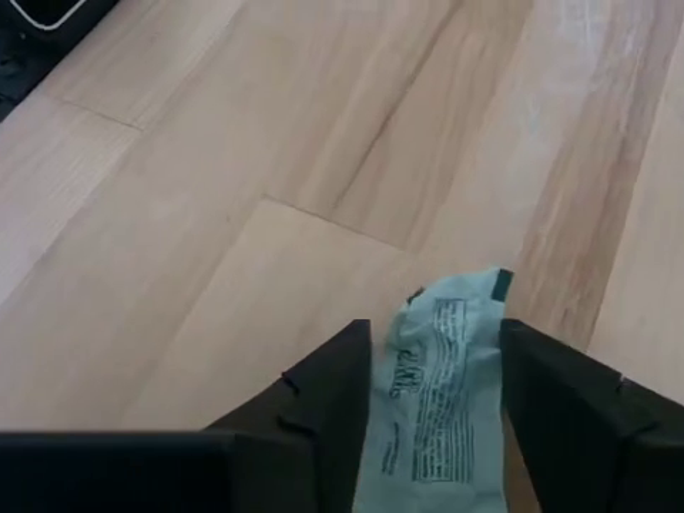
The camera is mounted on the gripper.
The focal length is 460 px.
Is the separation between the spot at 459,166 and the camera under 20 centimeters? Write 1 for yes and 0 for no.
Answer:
1
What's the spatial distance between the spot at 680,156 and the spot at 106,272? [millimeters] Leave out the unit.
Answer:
145
